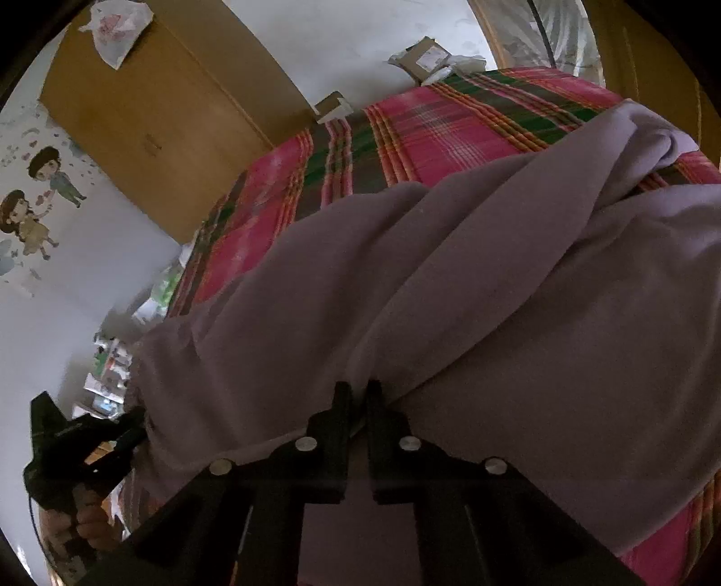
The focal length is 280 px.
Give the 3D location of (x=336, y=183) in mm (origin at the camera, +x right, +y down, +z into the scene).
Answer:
(-24, -149, 288)

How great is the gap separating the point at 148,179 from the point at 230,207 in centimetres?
88.7

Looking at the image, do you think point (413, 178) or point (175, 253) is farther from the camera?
point (175, 253)

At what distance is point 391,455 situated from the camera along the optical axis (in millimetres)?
73

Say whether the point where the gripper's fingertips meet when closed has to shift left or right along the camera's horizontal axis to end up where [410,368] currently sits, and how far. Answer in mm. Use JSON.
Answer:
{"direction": "right", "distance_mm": 22}

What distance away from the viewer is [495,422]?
3.73 inches

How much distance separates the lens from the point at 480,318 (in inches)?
4.33

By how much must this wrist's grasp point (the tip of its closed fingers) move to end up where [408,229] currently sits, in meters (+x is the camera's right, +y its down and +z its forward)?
(0.025, -0.081, 0.007)

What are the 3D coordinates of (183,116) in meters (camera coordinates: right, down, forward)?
(-0.618, -0.703, 0.636)

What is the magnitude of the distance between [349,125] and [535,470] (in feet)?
1.65

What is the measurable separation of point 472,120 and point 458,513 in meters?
0.35

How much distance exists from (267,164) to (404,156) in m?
0.35

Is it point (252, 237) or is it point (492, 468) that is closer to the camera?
point (492, 468)

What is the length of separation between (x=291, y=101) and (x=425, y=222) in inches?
49.91

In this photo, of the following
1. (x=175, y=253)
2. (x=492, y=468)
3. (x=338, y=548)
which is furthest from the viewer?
(x=175, y=253)

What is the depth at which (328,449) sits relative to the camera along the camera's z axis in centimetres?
7.6

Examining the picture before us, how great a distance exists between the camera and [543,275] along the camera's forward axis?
0.339 feet

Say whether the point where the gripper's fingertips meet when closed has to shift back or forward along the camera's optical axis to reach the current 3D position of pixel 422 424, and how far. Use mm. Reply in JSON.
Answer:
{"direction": "back", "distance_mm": 20}

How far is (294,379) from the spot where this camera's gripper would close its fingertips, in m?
0.04

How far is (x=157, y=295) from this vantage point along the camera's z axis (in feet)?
2.12

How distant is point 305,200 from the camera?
1.002ft

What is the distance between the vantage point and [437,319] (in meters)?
0.11

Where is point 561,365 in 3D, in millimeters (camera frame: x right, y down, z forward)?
(84, 21, 90)

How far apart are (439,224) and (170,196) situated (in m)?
1.31

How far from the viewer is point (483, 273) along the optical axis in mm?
108

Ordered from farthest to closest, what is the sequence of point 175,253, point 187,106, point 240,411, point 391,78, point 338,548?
point 175,253 → point 391,78 → point 187,106 → point 240,411 → point 338,548

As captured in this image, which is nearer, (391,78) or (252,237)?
(252,237)
